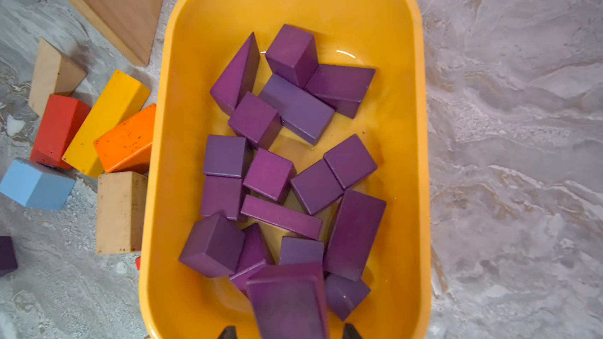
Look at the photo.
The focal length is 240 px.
[request] Relative to the purple cube @ x=211, y=252, is steering to the right a move toward or away from it?
[reply] Away from
[request] To make the centring error on the purple cube @ x=211, y=252 worse, should the camera be rotated right or left?
[reply] Right
[request] If the image were rotated by four quarter turns, would the tan block @ x=121, y=187 sit on the right or left?
[reply] Left
[request] The gripper is over the tan block @ x=121, y=187 and must go to the purple brick @ x=338, y=84. Which way across the image should it move, left or right?
[reply] Right
